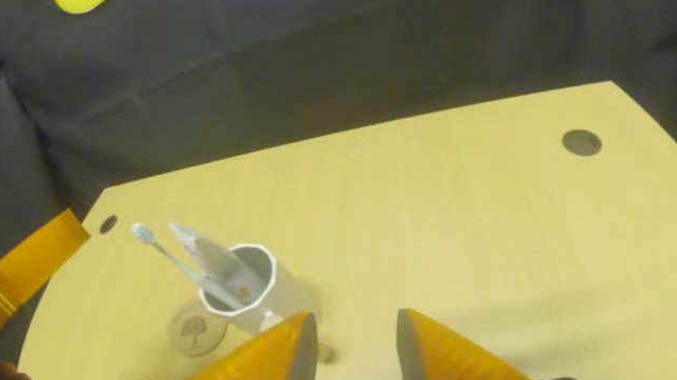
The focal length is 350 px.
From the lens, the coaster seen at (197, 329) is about 33.6 cm away.
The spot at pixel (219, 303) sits 25.9 cm from the camera.
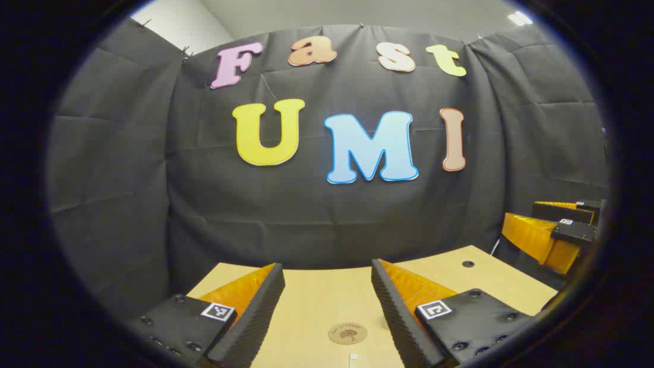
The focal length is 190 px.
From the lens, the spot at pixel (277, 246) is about 103.3 cm away.
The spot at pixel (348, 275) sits 79.0 cm from the camera.
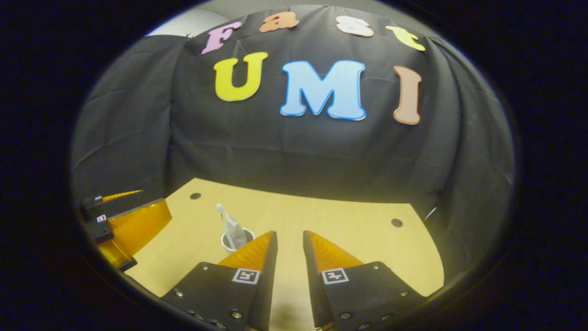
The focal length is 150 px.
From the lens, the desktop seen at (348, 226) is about 44.3 cm away.
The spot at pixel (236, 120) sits 64.2 cm from the camera.
